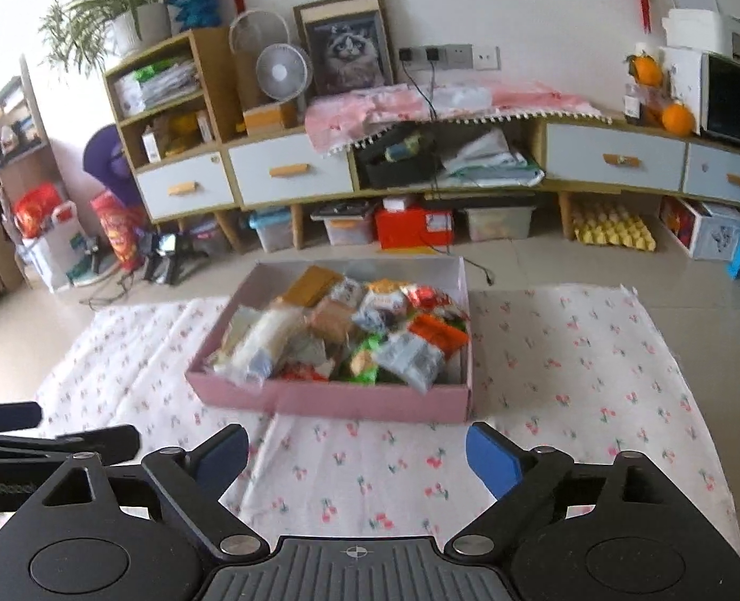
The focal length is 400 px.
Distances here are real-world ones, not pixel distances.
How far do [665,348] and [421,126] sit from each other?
2.975ft

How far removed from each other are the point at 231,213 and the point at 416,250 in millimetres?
652

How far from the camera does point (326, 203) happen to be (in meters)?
1.235

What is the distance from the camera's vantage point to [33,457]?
101mm

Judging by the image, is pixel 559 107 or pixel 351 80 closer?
pixel 559 107

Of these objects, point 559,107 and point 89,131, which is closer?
point 559,107

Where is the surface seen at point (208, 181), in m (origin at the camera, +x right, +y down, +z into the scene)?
(-0.518, -0.395, 1.173)

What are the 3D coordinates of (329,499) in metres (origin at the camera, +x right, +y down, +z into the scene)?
(-0.030, 0.149, 0.270)

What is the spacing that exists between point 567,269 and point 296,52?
1.011 metres

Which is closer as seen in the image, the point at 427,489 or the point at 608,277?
the point at 427,489

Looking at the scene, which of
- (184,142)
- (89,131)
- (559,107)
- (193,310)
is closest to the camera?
(193,310)

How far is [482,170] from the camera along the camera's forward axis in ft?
3.401

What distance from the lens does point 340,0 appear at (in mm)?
1001

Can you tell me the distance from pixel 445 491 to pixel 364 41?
4.182 ft

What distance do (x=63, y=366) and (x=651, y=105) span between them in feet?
4.981

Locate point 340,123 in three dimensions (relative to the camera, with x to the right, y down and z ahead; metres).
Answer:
(-0.078, -0.492, 1.025)

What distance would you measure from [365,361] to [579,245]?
1.048 meters

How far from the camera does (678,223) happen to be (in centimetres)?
106.3

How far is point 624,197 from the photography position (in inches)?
47.77

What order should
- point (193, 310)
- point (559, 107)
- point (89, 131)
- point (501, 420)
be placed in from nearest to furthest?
point (501, 420) → point (193, 310) → point (559, 107) → point (89, 131)

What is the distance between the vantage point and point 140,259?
1427mm

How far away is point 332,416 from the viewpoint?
13.03 inches

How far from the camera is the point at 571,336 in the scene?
37.3 centimetres
